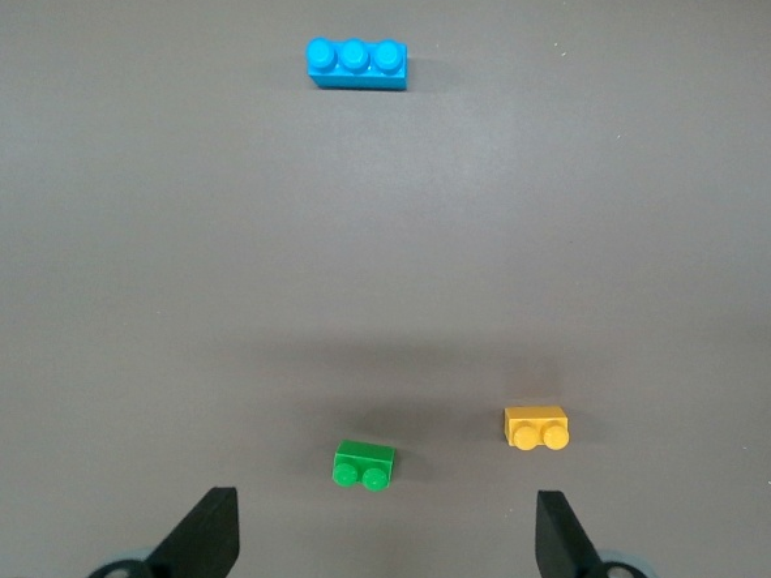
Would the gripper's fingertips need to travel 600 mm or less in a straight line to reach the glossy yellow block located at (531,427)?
yes

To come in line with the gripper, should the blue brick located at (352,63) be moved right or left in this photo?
right

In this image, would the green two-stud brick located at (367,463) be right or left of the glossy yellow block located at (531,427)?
left

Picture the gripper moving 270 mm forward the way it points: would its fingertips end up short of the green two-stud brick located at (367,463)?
yes

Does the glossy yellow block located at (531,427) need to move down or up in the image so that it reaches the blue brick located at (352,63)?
up

